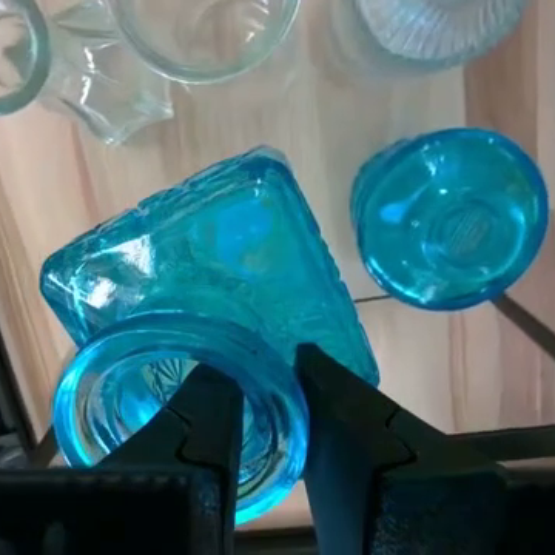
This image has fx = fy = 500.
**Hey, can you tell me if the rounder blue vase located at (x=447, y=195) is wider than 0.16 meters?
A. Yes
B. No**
B

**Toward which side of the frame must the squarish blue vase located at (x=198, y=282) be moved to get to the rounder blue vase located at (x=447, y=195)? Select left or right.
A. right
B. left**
A

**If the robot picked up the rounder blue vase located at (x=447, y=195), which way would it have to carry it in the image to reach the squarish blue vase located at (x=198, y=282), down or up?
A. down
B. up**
A

